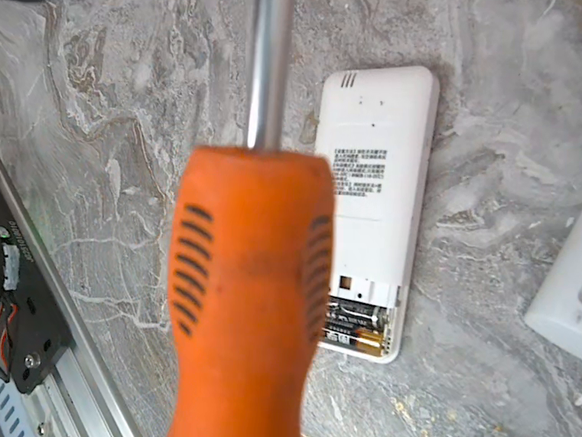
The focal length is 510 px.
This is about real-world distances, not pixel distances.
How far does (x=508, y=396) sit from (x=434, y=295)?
0.161ft

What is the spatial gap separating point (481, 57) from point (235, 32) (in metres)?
0.141

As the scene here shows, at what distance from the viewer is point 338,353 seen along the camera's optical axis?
0.265 meters

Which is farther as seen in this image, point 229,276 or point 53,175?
point 53,175

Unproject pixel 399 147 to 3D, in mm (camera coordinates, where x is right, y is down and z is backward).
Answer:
(46, -29, -245)

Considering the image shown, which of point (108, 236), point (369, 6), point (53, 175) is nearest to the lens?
point (369, 6)

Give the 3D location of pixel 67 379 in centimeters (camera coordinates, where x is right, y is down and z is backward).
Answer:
(-16.9, 11.4, -35.8)

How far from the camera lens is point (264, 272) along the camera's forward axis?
0.070 meters

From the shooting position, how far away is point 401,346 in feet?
0.823

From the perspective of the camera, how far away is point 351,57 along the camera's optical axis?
281 millimetres

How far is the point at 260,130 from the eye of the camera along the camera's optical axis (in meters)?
0.080

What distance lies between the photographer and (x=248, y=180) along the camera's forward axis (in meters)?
0.071

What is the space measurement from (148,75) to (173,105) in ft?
0.107

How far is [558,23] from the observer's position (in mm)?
239

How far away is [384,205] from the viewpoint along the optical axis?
24.5 centimetres

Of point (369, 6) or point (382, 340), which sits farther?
point (369, 6)

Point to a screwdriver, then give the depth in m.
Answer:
[238, 319], 0.070 m

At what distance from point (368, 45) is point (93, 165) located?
0.690 feet
